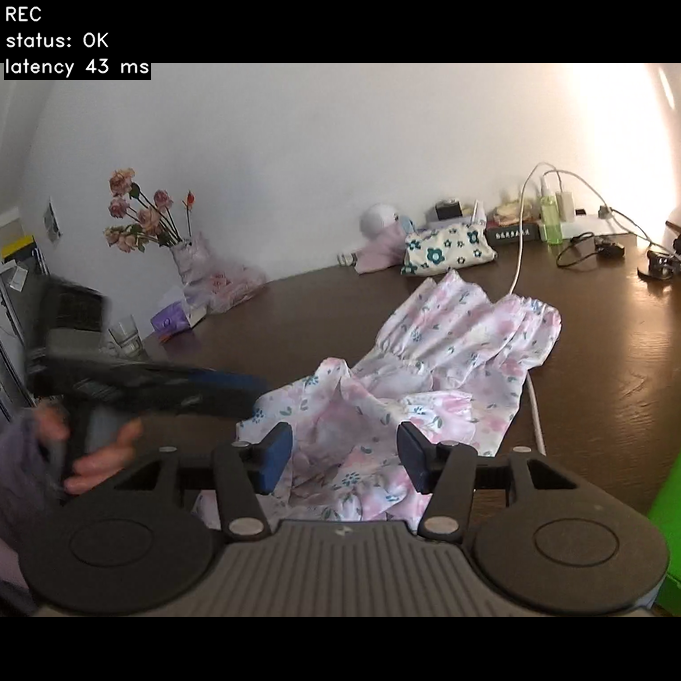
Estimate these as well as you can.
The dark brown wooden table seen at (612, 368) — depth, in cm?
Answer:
20.9
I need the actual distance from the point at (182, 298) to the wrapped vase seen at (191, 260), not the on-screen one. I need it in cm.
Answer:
21.9
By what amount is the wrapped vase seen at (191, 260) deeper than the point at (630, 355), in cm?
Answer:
79.6
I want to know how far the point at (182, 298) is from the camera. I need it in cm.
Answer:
85.3
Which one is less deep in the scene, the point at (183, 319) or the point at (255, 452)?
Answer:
point at (255, 452)
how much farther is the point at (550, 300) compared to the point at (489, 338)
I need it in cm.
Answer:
8.0
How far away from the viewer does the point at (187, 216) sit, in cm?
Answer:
98.4
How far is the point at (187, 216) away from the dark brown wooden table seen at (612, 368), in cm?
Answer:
115.7
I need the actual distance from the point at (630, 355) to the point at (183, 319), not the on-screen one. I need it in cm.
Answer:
90.5
